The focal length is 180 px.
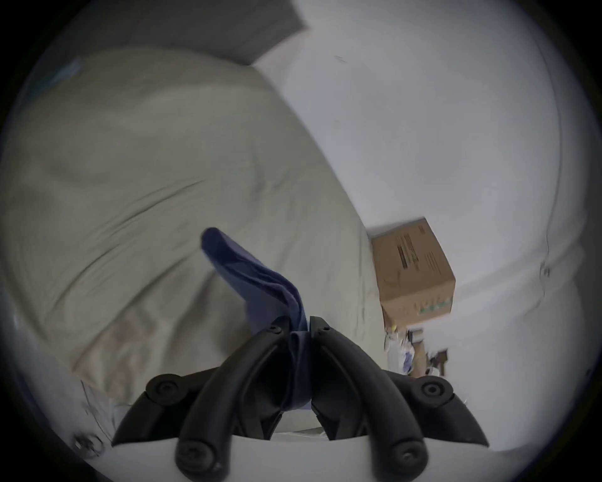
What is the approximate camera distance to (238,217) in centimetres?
27.1

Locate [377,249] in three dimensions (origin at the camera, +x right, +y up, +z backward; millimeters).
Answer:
(590, -60, -1291)

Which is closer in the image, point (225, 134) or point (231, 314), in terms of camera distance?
point (231, 314)

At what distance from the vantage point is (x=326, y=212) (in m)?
0.636

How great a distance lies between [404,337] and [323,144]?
1671 millimetres

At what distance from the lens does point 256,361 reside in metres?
0.062

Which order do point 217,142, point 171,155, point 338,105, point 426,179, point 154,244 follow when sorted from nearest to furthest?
point 154,244 < point 171,155 < point 217,142 < point 338,105 < point 426,179

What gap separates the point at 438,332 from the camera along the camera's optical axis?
2166mm

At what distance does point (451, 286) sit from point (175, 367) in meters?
1.239

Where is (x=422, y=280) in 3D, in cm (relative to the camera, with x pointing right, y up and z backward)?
(72.9, -23.3, -90.1)

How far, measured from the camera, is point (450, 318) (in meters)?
2.139

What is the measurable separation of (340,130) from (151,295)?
1.094 meters

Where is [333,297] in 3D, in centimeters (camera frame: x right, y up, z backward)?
(8.7, -14.8, -45.8)

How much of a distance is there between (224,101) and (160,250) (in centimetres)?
39.5

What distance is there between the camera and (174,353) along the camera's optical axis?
0.414ft

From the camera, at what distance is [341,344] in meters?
0.072

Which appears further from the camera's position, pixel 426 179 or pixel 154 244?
pixel 426 179

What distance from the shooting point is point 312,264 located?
421 millimetres

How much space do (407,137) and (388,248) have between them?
30.95 inches

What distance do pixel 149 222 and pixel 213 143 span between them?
7.62 inches

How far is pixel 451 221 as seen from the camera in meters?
1.161

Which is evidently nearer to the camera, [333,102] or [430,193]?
[333,102]

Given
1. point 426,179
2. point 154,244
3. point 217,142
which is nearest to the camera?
point 154,244
